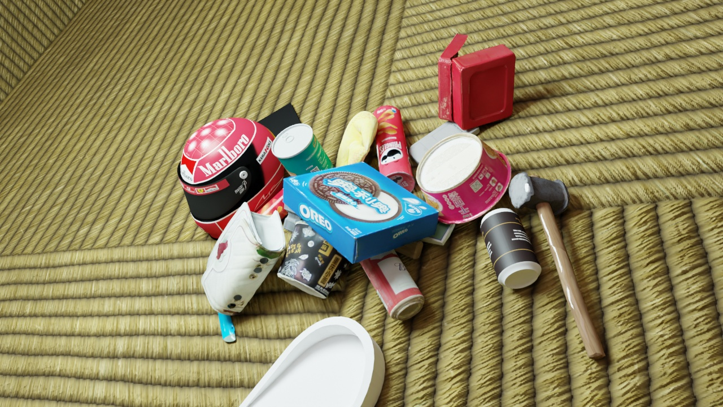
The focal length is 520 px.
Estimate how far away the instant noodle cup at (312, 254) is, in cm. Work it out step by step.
Opposite edges: (289, 229), (346, 266)
Actual span across the view ≈ 13.1 cm
Span in pixels = √((346 − 289)² + (266 − 229)²) = 68 px
Depth = focal length × actual span / span in pixels = 520 × 13.1 / 68 = 100.2 cm
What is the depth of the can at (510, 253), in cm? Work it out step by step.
Opposite edges: (495, 208), (524, 287)
Actual span across the view ≈ 14.2 cm
Span in pixels = √((524 − 495)² + (287 − 208)²) = 84 px
Depth = focal length × actual span / span in pixels = 520 × 14.2 / 84 = 87.9 cm
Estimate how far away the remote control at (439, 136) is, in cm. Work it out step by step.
Opposite edges: (413, 159), (478, 127)
Actual span across the view ≈ 15.8 cm
Span in pixels = √((478 − 413)² + (159 − 127)²) = 72 px
Depth = focal length × actual span / span in pixels = 520 × 15.8 / 72 = 114.1 cm
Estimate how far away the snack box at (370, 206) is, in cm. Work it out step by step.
Opposite edges: (283, 181), (435, 230)
Actual span across the view ≈ 29.8 cm
Span in pixels = √((435 − 283)² + (230 − 181)²) = 160 px
Depth = focal length × actual span / span in pixels = 520 × 29.8 / 160 = 96.8 cm
